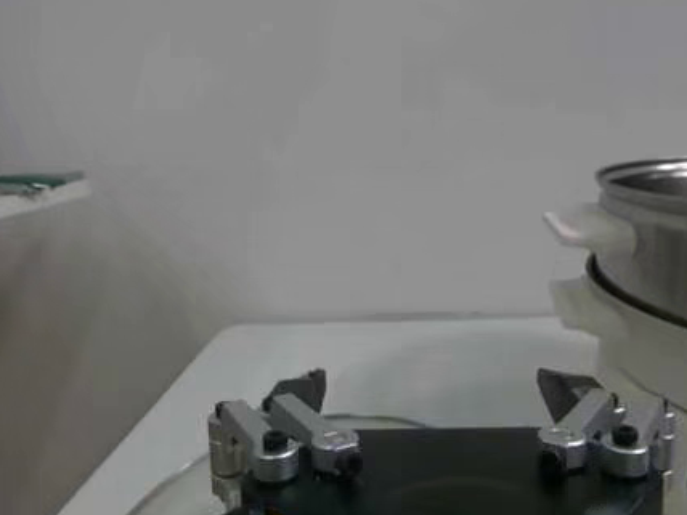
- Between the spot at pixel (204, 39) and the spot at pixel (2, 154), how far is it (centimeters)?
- Approximately 31.4 cm
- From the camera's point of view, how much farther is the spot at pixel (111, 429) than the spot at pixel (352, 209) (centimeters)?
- Approximately 15.1 cm
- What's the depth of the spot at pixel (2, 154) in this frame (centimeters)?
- Approximately 73.3 cm
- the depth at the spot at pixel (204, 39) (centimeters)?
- Approximately 64.9 cm
